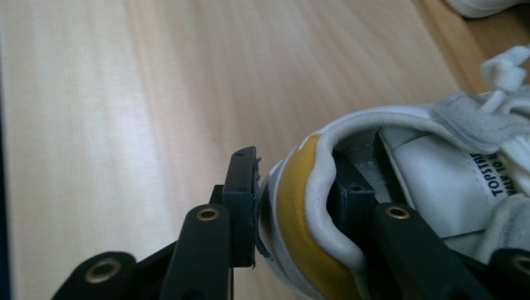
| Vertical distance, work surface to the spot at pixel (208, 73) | 0.0 in. |
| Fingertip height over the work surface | 2.1 in. |
